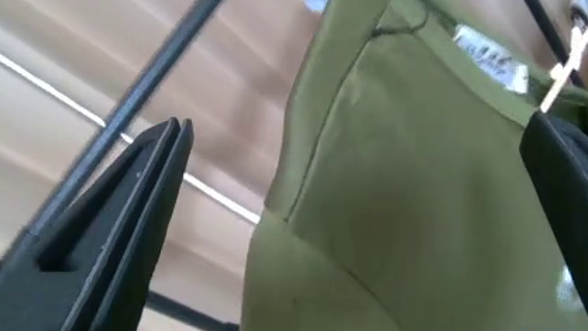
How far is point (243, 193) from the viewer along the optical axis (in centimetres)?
85.3

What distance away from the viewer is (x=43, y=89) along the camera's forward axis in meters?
0.648

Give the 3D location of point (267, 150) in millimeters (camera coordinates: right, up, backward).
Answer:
(-47, 29, -857)

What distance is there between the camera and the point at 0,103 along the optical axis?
626 mm

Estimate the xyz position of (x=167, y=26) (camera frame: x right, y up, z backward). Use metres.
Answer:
(-0.192, 0.215, -0.714)

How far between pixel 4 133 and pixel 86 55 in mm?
150

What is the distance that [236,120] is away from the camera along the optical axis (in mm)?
809

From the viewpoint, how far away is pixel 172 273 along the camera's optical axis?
2.731 ft

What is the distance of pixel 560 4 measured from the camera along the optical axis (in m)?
1.224

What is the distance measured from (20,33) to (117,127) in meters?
0.312

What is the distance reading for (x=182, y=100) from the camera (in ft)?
2.465

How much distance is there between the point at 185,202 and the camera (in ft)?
2.629

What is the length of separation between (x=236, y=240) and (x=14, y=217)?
35.2 cm

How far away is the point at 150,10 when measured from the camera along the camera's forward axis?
69.6 centimetres

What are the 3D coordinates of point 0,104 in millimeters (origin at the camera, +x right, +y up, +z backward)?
(-383, 80, -627)
